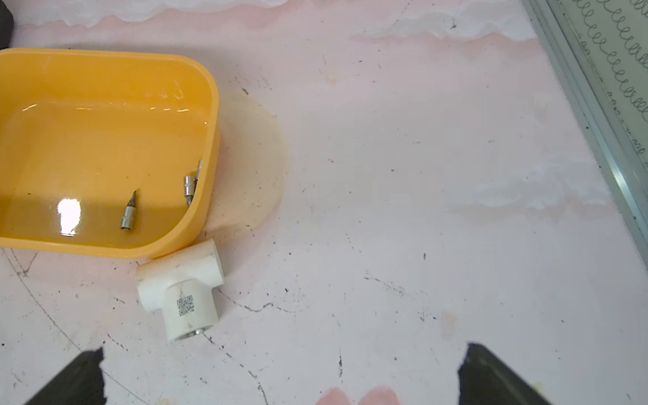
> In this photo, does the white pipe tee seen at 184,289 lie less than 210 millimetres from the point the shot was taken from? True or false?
false
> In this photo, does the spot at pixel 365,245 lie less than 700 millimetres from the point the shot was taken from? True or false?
true
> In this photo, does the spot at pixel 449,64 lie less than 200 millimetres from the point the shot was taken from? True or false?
false
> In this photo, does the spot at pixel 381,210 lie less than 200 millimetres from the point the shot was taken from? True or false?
false
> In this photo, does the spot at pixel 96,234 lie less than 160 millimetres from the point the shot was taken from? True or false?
false
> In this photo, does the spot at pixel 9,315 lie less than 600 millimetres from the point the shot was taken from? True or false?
true
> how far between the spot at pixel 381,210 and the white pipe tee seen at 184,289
172 millimetres
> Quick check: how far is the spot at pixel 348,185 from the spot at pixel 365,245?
51 millimetres
